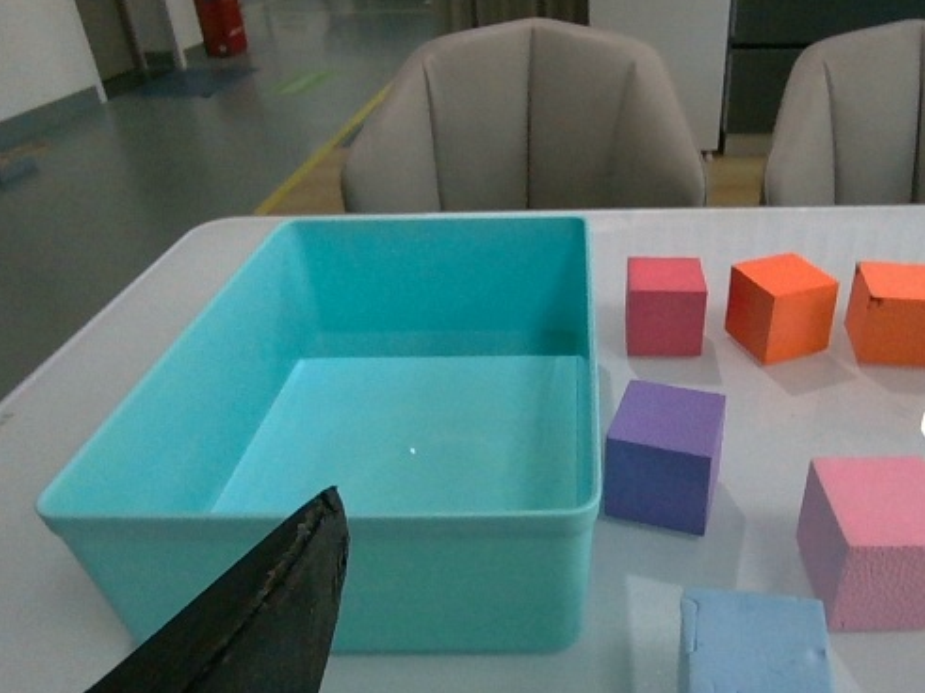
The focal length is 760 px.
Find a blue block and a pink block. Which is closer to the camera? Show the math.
Blue block: pixel (756, 684), depth ~ 28.3 cm
Pink block: pixel (876, 537), depth ~ 34.4 cm
Comparison: 28.3 < 34.4
Closer: blue block
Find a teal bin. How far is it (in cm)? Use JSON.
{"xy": [396, 360], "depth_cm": 59.4}
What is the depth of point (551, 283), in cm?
60.0
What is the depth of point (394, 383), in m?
0.57
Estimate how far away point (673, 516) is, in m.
0.43
